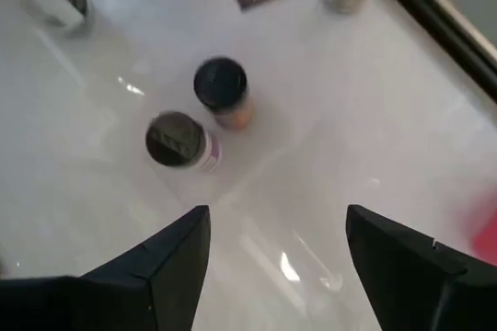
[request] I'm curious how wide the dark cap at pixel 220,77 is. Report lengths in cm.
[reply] 4.2 centimetres
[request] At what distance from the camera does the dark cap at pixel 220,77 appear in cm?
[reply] 24.6 centimetres
